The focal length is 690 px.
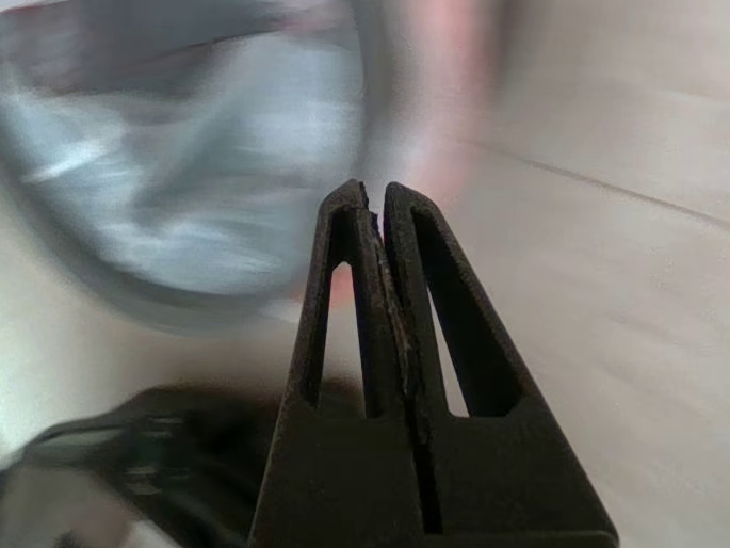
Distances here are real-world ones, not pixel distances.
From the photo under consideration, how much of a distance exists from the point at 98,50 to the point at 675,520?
22.06 inches

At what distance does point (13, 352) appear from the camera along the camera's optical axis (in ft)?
3.31

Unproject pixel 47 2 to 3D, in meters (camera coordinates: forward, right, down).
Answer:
(0.333, -0.164, -0.140)

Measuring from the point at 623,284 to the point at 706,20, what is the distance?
0.19 meters

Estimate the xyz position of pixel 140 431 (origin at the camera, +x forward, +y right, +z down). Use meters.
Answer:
(0.570, -0.190, 0.131)

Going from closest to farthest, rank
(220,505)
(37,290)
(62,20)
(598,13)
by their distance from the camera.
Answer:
(62,20) → (598,13) → (220,505) → (37,290)

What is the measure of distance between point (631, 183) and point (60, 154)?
1.217ft

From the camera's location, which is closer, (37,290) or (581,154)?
(581,154)

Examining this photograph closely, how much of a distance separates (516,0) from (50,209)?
12.93 inches

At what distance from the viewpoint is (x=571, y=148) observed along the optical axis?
0.49m

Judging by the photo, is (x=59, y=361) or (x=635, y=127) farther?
(x=59, y=361)

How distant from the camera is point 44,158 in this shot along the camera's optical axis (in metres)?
0.37

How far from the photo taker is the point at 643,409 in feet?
1.82

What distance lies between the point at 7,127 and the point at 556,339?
1.398ft

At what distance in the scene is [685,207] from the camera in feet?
1.54

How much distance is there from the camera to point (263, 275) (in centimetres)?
32.6

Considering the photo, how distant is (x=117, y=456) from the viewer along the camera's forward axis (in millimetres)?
548

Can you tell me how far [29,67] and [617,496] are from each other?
55.3 cm

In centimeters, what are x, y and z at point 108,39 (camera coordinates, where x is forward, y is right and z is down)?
(34.9, -13.8, -12.5)

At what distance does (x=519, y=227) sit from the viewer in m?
0.53

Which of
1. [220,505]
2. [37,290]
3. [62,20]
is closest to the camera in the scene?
[62,20]

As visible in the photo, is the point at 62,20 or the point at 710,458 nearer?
the point at 62,20

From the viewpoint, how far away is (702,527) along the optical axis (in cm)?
57.4
